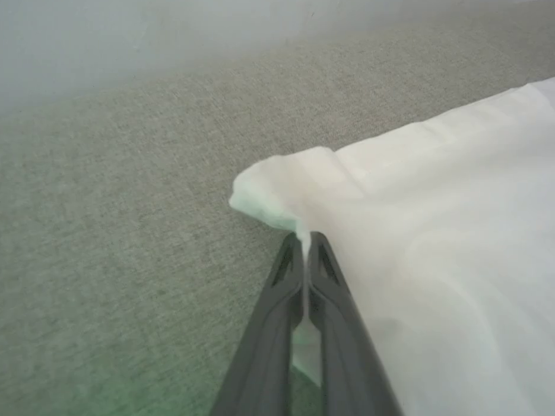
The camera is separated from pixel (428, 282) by 109 mm.
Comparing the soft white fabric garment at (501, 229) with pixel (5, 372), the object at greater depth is the soft white fabric garment at (501, 229).
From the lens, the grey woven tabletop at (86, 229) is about 117 mm away.
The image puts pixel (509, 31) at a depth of 232 mm.
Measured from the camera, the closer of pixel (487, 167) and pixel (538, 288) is pixel (538, 288).
